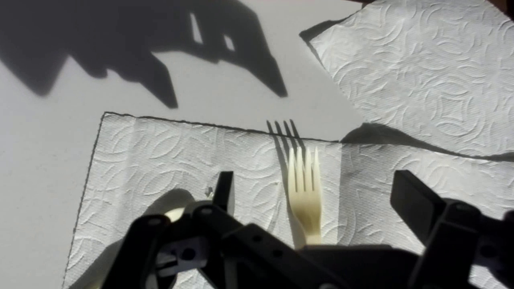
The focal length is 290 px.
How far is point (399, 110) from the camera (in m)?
0.239
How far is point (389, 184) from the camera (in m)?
0.223
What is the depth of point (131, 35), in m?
0.234
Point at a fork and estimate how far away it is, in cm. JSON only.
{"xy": [304, 181], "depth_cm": 21.9}
